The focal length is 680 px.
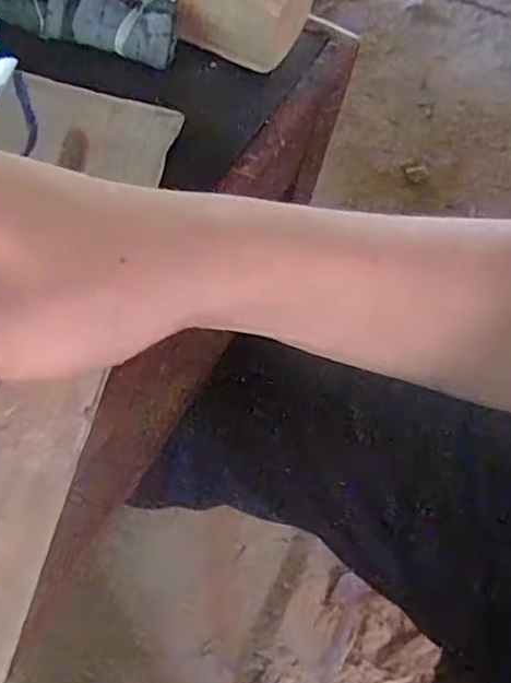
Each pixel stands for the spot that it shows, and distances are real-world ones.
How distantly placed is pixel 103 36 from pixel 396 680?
0.82 metres

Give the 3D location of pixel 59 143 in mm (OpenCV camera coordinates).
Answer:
(-83, -84, 279)

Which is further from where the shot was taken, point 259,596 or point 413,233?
point 259,596

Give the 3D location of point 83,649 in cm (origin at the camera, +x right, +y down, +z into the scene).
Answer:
(-20.9, 37.1, 82.5)

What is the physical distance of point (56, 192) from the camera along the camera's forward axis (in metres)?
0.19

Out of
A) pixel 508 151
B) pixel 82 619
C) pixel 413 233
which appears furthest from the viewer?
pixel 508 151

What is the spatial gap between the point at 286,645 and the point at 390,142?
2.974 ft

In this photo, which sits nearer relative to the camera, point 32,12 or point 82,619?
point 32,12

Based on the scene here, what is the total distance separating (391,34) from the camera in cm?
143.3

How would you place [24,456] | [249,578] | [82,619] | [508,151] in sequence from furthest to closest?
[508,151]
[249,578]
[82,619]
[24,456]

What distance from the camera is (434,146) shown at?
136.0 centimetres

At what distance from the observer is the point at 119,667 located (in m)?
0.83

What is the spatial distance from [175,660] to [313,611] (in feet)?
0.62

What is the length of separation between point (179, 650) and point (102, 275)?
786 millimetres

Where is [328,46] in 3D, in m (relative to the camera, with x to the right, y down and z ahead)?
(0.036, -0.150, 0.347)

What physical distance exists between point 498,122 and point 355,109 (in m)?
0.29

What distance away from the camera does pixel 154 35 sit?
0.31 meters

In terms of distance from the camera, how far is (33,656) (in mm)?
803

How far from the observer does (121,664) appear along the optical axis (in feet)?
2.73

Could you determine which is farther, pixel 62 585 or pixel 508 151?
pixel 508 151

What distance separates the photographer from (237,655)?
870 millimetres

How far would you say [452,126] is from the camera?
136.2 centimetres

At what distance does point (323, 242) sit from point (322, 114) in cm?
15.9
